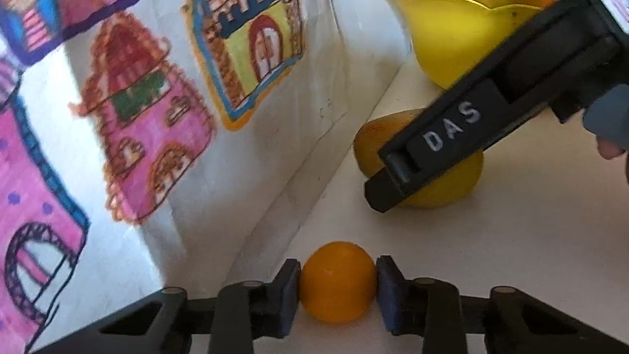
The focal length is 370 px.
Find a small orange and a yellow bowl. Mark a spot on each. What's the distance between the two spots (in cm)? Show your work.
Small orange: pixel (338, 283), depth ≈ 12.7 cm
Yellow bowl: pixel (453, 30), depth ≈ 23.6 cm
Gap across the image ≈ 16.4 cm
Depth gap = 23.6 − 12.7 = 10.9 cm
Straight-line distance = √(gap across the image² + depth gap²) = √(16.4² + 10.9²) = 19.7 cm
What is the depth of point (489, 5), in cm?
19.9
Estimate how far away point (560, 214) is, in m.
0.179
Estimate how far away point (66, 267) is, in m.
0.071
